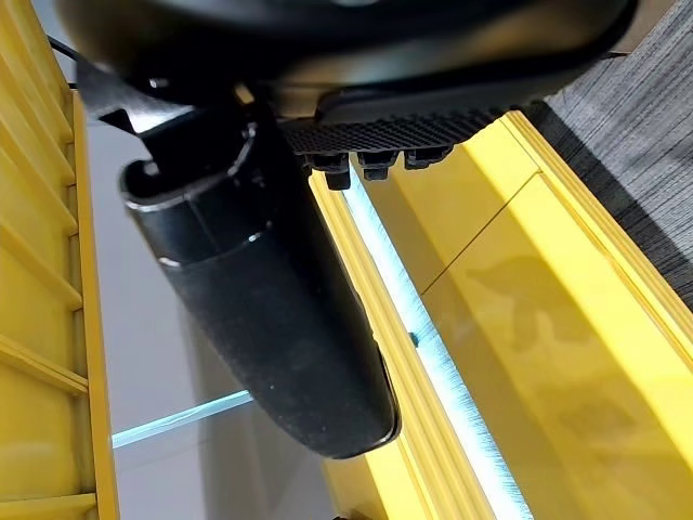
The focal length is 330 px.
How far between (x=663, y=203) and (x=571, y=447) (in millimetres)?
452

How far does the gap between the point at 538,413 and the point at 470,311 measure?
23.4cm

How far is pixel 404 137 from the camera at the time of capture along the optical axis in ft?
0.24

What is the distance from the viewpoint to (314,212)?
2.67 inches

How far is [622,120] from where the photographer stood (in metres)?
0.58

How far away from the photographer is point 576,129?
0.66 metres

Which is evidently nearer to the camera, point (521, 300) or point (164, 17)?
point (164, 17)

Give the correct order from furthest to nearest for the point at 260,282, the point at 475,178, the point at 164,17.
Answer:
the point at 475,178, the point at 260,282, the point at 164,17

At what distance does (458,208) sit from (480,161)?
0.11m

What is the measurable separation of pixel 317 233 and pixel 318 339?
0.98 inches

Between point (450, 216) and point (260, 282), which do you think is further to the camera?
point (450, 216)

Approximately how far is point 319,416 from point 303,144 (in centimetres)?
6.9

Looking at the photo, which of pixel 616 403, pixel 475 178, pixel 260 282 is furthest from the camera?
pixel 475 178

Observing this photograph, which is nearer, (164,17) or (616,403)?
(164,17)

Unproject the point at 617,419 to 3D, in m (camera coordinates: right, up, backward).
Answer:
(0.412, -0.232, -0.492)

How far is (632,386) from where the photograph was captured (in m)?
0.47

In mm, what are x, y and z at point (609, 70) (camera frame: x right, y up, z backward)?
(473, 354, -586)

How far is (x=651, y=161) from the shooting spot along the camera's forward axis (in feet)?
1.83

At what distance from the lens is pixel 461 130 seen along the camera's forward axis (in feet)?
0.23

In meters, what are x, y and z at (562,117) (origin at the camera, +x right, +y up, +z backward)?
(0.448, 0.311, -0.680)

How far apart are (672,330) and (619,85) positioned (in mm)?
440

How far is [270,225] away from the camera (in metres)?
0.06

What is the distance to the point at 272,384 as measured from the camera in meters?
0.08
